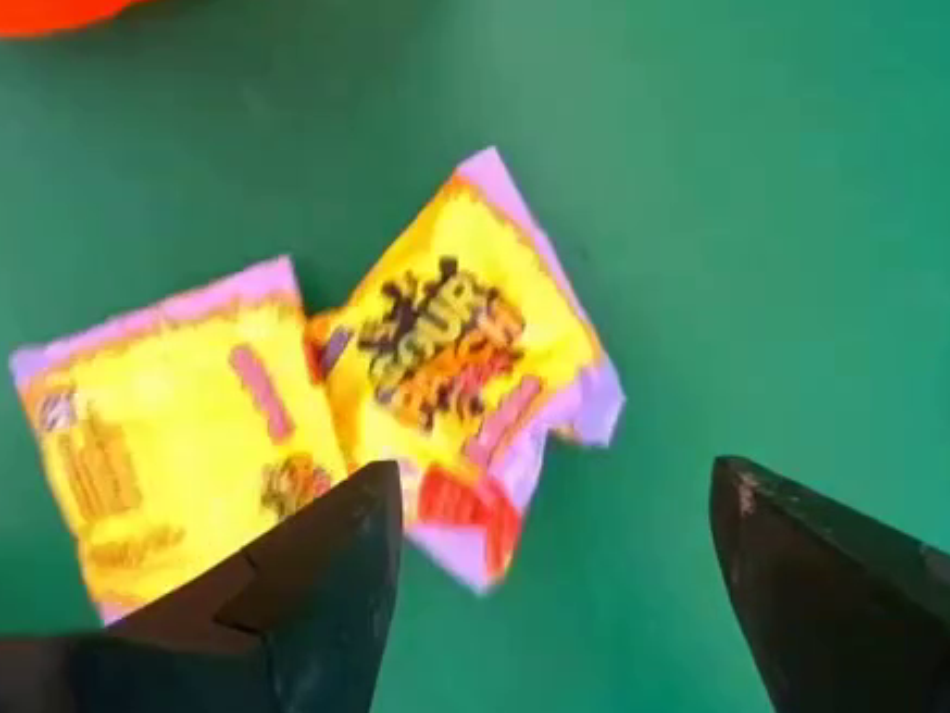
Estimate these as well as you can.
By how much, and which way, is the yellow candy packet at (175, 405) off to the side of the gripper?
Should be 8.5 cm left.

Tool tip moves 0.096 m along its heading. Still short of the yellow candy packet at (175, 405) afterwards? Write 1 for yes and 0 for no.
0

